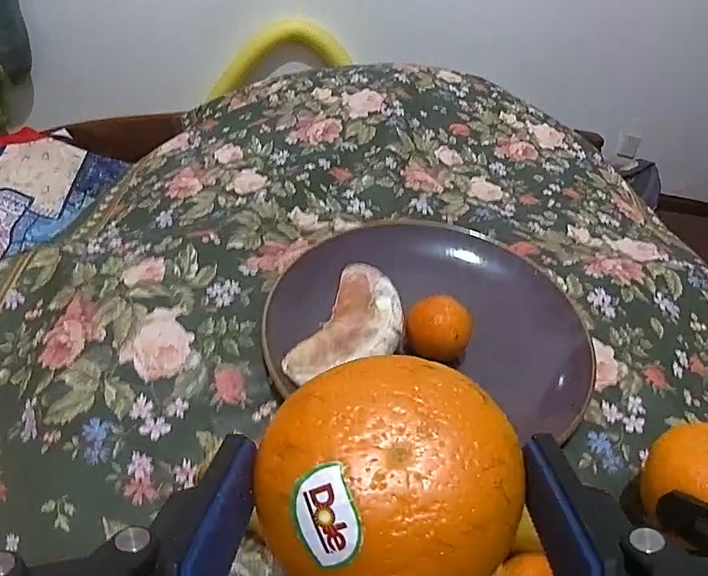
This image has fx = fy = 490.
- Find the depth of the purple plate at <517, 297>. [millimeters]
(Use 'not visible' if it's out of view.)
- Around 316 millimetres
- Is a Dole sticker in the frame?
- Yes
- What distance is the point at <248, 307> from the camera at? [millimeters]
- Around 298 millimetres
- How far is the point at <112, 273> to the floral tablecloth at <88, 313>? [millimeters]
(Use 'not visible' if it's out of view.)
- Around 43 millimetres
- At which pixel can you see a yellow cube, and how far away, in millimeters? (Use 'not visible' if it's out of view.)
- not visible
